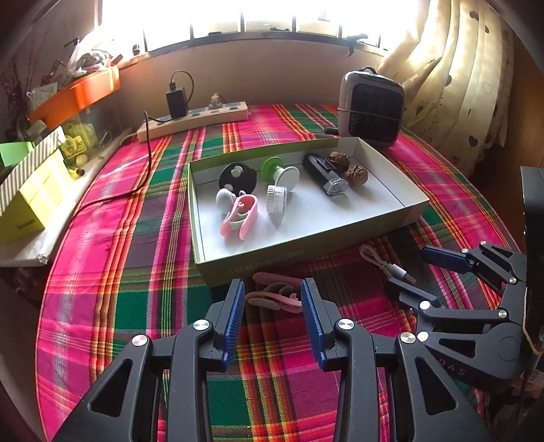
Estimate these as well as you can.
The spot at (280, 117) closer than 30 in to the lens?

Yes.

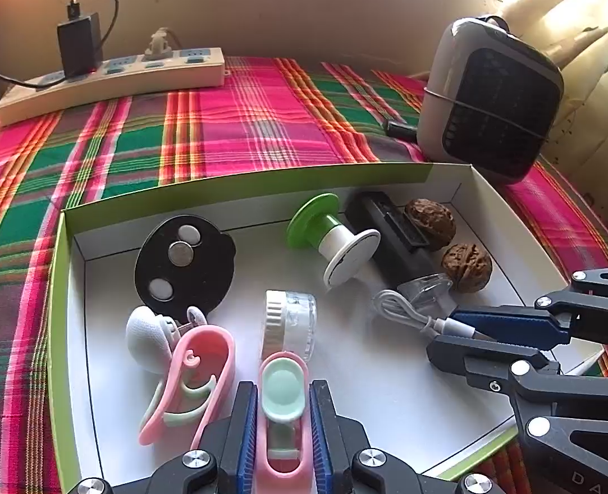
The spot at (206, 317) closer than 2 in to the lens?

No.

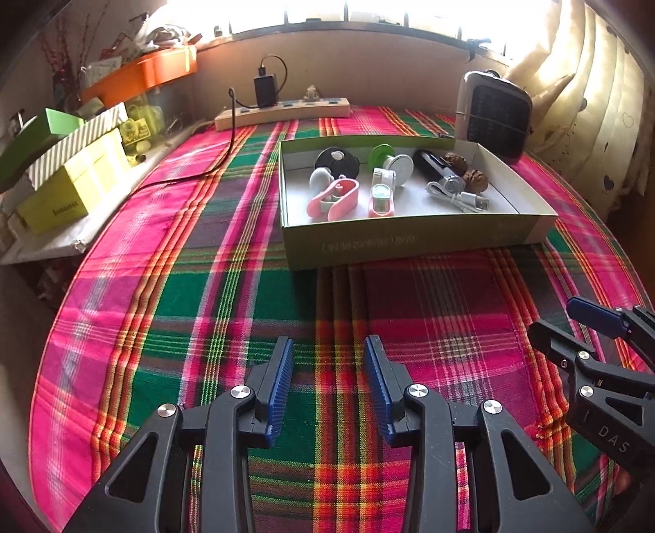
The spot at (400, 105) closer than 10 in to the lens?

No.

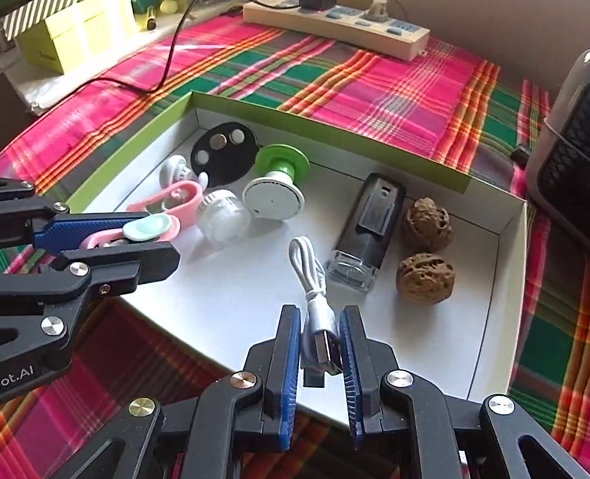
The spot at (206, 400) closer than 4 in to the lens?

Yes.

